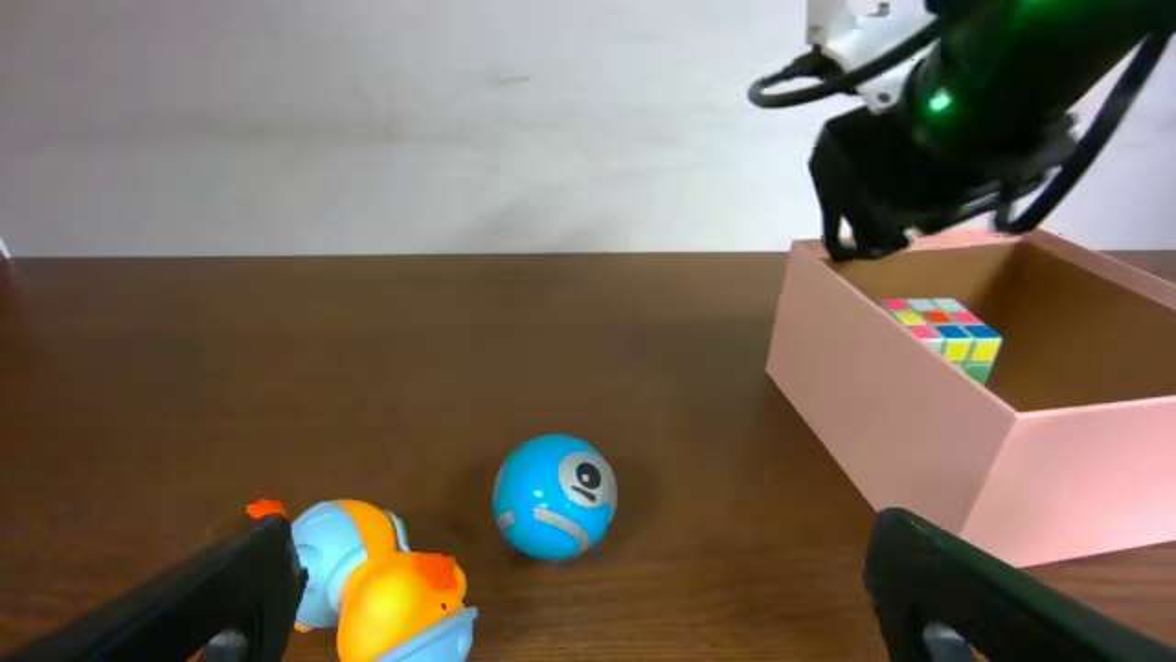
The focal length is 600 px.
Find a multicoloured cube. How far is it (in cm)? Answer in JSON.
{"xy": [947, 331], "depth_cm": 37.3}
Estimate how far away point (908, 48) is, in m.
0.27
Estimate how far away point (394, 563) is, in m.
0.23
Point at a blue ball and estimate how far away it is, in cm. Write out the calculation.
Location: (557, 497)
Opposite edges: (554, 434), (554, 559)
Size in pixels = 559 - 434 = 125 px
Physical size ≈ 5.5 cm
Distance = focal length · physical size / size in pixels = 600 · 5.5 / 125 = 26.4 cm
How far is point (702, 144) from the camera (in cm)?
57.2
